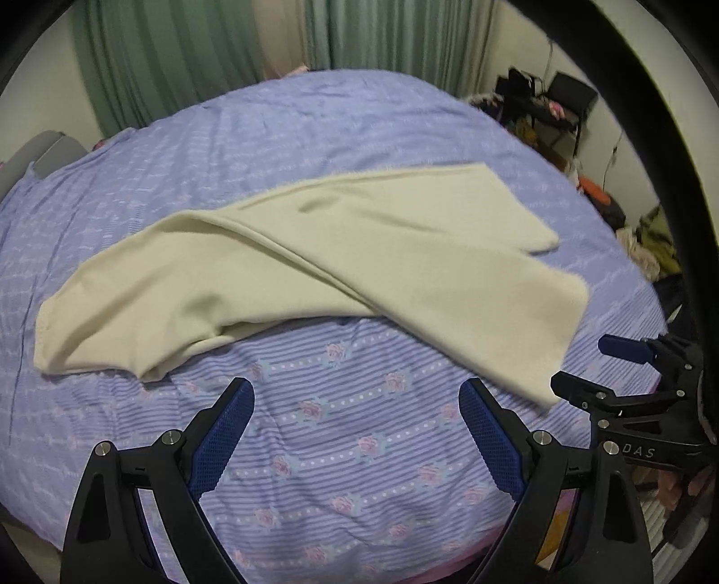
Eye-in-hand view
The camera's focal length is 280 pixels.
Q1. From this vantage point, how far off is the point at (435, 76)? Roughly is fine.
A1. 166 centimeters.

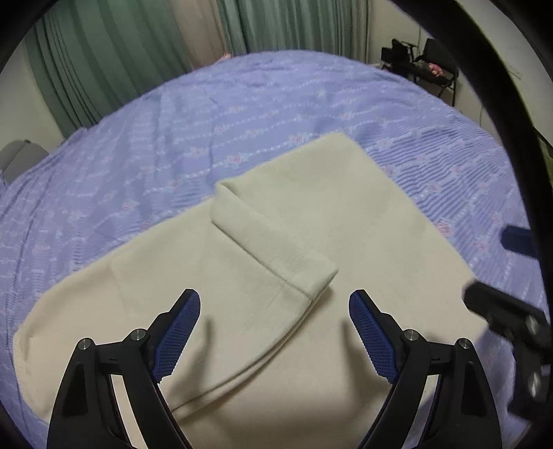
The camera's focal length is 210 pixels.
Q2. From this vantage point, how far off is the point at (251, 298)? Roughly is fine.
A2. 13 centimeters.

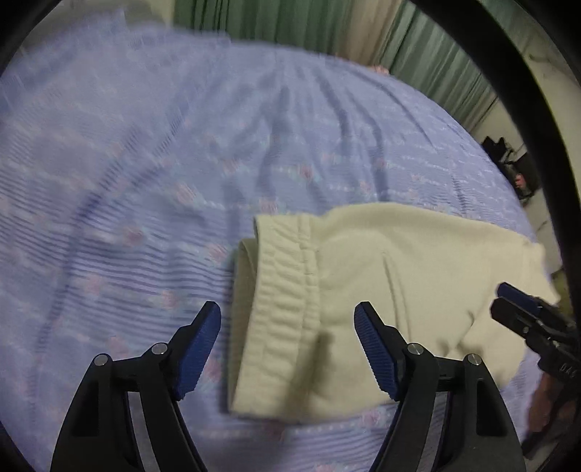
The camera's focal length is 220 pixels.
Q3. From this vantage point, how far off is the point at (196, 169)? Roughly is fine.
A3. 22 centimeters.

